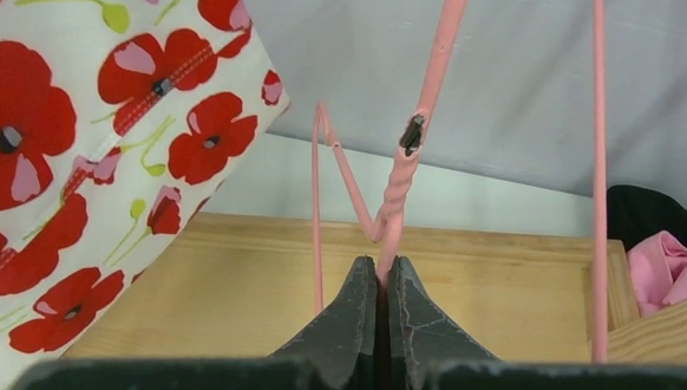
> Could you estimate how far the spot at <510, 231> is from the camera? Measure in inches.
22.1 inches
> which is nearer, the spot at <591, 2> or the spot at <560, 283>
The spot at <591, 2>
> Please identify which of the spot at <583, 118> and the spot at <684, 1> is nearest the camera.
The spot at <684, 1>
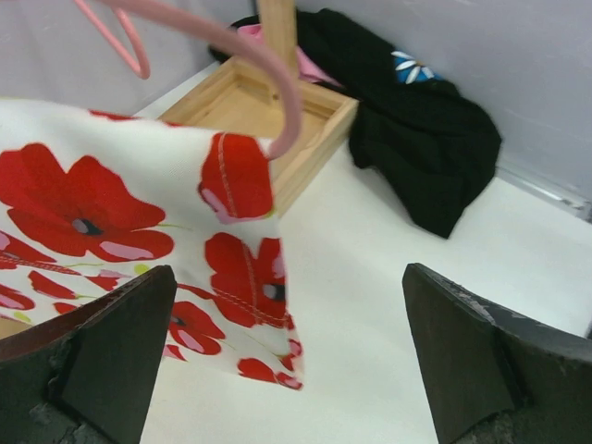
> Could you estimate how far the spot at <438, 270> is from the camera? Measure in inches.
18.9 inches
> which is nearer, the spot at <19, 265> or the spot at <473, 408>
The spot at <473, 408>
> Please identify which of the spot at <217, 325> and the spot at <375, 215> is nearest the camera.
The spot at <217, 325>
